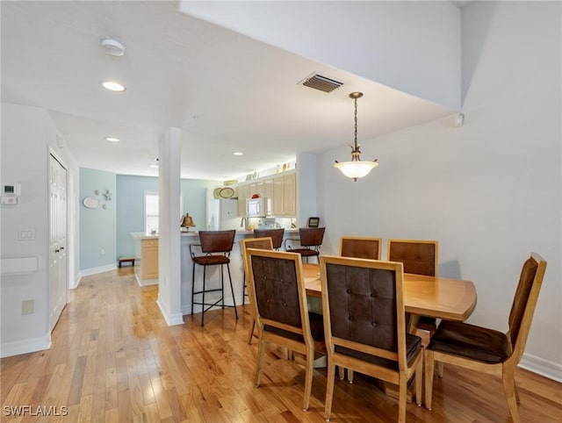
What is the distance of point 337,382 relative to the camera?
223 cm

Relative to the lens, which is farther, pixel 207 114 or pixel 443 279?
pixel 207 114

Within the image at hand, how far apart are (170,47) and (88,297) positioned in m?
4.40

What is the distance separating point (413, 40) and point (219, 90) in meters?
1.85

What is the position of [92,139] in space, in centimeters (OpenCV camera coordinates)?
(-270, -103, 398)

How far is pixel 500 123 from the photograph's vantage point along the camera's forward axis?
2.60 meters

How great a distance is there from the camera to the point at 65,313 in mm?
3756

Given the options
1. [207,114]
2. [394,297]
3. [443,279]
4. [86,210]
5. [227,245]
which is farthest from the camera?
[86,210]

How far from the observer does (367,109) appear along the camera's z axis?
285 centimetres

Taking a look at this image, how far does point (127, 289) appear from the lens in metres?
5.04

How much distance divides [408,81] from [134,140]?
143 inches

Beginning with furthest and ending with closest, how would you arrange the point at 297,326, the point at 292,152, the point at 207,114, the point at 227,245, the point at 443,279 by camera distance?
1. the point at 292,152
2. the point at 227,245
3. the point at 207,114
4. the point at 443,279
5. the point at 297,326

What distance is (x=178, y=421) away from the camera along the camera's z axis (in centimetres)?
177

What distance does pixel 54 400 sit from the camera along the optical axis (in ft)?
6.48

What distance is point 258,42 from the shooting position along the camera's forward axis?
1.75 metres

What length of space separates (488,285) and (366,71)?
2.31 metres

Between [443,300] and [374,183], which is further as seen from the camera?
[374,183]

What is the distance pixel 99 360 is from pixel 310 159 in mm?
3914

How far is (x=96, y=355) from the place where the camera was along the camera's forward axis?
2619 mm

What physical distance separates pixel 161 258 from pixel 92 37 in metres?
2.90

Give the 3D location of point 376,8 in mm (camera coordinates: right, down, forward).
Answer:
(797, -1701, 2324)

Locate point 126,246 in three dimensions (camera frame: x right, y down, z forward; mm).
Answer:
(-4152, 929, 7441)

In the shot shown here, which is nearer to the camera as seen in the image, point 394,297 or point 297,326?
point 394,297
